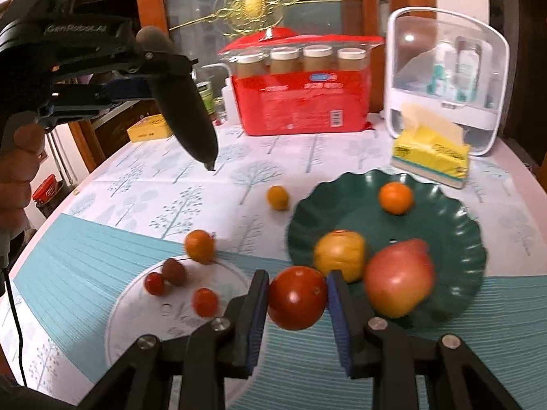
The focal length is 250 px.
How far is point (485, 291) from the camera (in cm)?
21.6
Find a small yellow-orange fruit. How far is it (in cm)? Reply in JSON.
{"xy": [278, 197], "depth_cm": 33.6}
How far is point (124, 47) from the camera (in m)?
0.088
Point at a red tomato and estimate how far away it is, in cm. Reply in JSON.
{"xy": [296, 298], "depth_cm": 10.9}
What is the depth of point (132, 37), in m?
0.088
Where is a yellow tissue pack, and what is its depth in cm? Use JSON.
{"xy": [431, 153], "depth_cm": 35.1}
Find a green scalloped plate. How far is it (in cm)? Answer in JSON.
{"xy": [450, 224], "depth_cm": 28.2}
